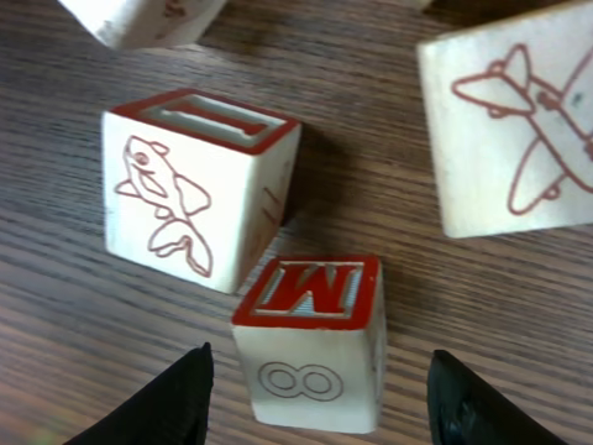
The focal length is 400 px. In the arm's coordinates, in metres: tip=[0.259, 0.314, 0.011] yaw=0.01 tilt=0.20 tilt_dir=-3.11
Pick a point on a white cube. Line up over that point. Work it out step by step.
White cube: at (544, 80)
Where the gripper would land: (318, 368)
Offset right in the image ≈ 0.033 m
Offset up in the image ≈ 0.067 m
Image right, in the arm's axes = (cos(yaw), sin(yaw)) = (cos(0.01), sin(0.01)) = (1.000, 0.010)
Image up, in the arm's axes = (-sin(yaw), cos(yaw)) = (-0.010, 1.000)
Move = offset right * image right + offset up * image up = 0.033 * (1.000, 0.010) + 0.067 * (-0.010, 1.000) = (0.032, 0.067) m
Target = tip + move = (0.259, 0.314) + (0.032, 0.067) = (0.291, 0.381) m
Distance to move = sqrt(0.032^2 + 0.067^2) = 0.074 m
Lined up before moving (within 0.02 m)? 0.074 >= 0.02, so no
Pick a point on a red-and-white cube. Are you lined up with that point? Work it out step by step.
Red-and-white cube: at (201, 148)
Where the gripper would land: (318, 368)
Offset right in the image ≈ -0.018 m
Offset up in the image ≈ 0.054 m
Image right, in the arm's axes = (cos(yaw), sin(yaw)) = (cos(0.01), sin(0.01)) = (1.000, 0.010)
Image up, in the arm's axes = (-sin(yaw), cos(yaw)) = (-0.010, 1.000)
Move = offset right * image right + offset up * image up = -0.018 * (1.000, 0.010) + 0.054 * (-0.010, 1.000) = (-0.019, 0.054) m
Target = tip + move = (0.259, 0.314) + (-0.019, 0.054) = (0.240, 0.368) m
Distance to move = sqrt((-0.019)^2 + 0.054^2) = 0.057 m
Lined up (within 0.02 m)? 0.057 >= 0.02, so no
